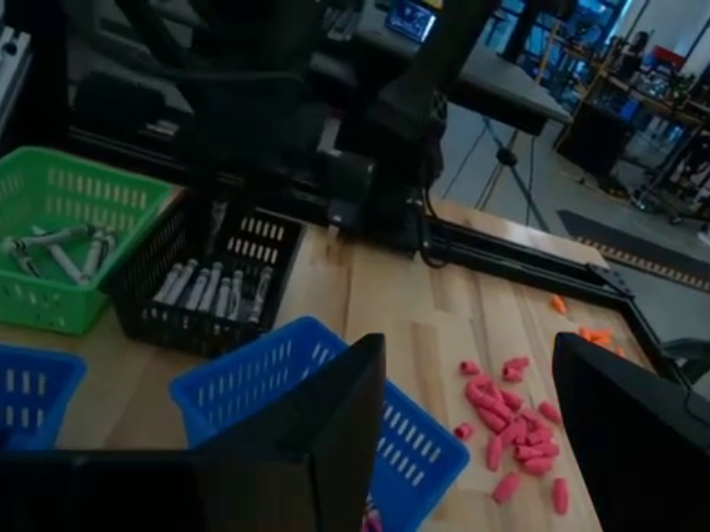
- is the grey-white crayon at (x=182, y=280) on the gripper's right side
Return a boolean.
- False
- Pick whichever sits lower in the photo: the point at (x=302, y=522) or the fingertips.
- The point at (x=302, y=522).
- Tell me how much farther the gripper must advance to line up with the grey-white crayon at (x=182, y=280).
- Roughly 27.5 cm.
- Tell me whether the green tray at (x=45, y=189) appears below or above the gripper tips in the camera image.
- Above.
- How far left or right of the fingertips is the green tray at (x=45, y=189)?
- 33.2 cm left.
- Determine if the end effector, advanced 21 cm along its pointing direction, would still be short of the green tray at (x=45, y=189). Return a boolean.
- True
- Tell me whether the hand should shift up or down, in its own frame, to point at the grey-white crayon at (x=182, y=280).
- Down.
